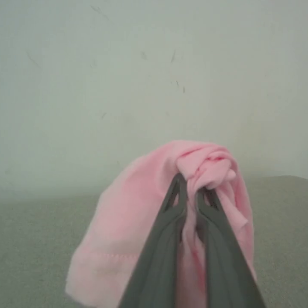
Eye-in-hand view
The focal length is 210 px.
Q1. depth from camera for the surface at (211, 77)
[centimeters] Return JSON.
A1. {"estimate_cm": 50.9}

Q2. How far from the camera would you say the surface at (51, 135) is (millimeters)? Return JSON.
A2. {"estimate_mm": 520}

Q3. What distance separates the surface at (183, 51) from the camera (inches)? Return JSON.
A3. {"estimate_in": 18.6}

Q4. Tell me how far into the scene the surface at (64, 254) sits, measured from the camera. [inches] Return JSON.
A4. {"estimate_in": 11.8}

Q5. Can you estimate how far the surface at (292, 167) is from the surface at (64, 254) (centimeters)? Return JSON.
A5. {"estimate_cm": 76.2}

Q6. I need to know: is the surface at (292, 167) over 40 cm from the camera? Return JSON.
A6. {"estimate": true}

